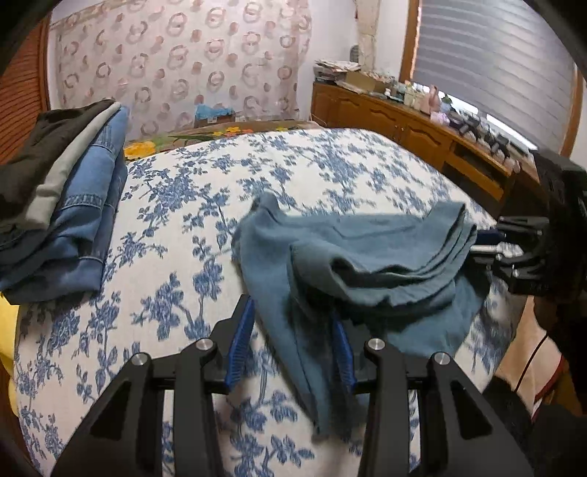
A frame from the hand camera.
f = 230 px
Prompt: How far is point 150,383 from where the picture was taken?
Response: around 5.5 cm

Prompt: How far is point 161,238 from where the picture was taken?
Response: around 18.5 cm

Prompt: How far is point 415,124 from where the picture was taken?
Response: around 111.1 cm

